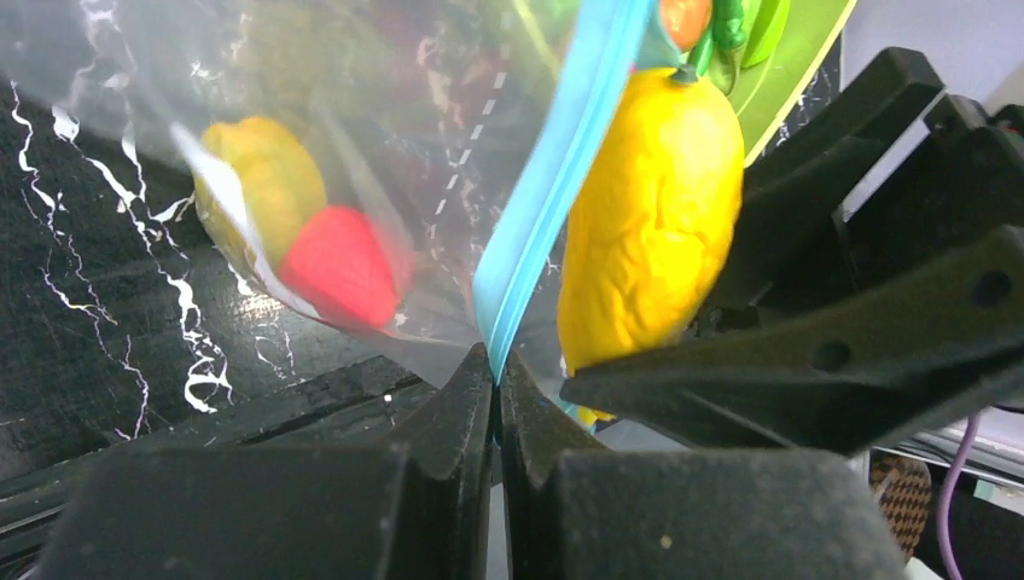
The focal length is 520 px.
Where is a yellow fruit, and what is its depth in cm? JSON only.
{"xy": [656, 208], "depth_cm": 13.3}
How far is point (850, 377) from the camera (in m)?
0.123
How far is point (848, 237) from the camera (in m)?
0.168
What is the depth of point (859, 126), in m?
0.147
